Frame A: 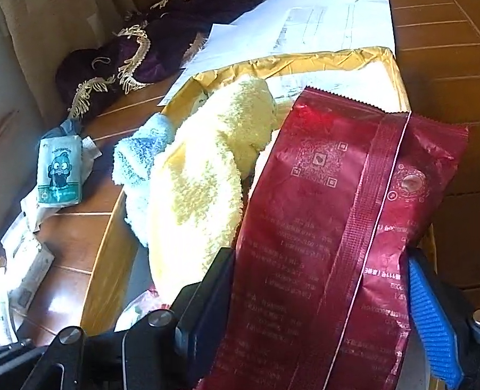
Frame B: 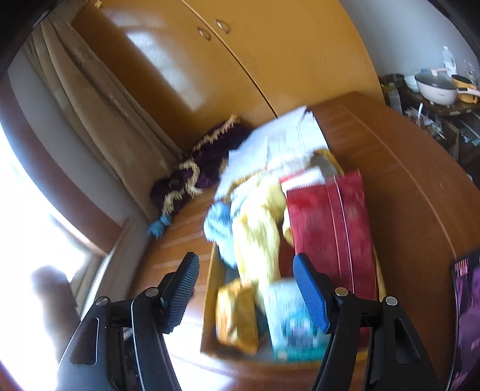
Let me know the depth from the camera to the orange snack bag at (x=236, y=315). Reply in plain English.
Looks like 16.2 cm.
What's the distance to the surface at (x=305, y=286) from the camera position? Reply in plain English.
It's roughly 9.0 cm from the lens.
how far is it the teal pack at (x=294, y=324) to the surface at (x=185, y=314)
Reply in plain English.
I get 21.1 cm.
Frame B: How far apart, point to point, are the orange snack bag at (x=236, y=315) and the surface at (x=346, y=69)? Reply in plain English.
71.8 cm or so.
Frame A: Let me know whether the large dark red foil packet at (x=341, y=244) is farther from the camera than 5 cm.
yes
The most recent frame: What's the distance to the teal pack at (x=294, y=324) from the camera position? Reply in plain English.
12.3 cm, roughly.
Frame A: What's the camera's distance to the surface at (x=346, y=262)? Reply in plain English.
It's roughly 11.3 cm from the lens.
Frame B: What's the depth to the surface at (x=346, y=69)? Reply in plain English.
It's about 42.2 cm away.
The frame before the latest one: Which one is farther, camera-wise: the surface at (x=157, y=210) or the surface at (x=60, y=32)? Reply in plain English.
The surface at (x=60, y=32) is the more distant one.
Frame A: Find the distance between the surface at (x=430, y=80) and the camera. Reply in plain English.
24.2 cm or so.
